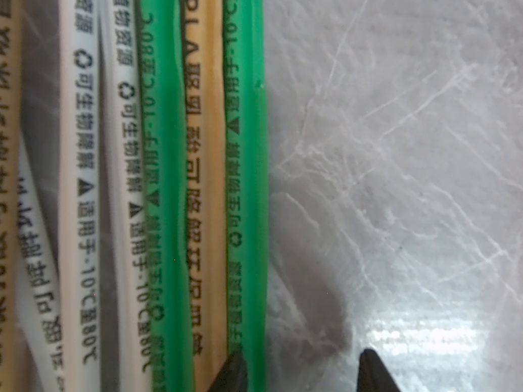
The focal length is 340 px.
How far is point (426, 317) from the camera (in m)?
0.11
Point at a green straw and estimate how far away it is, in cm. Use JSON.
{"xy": [248, 142], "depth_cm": 9.3}
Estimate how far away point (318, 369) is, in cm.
10.5
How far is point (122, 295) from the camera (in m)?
0.09
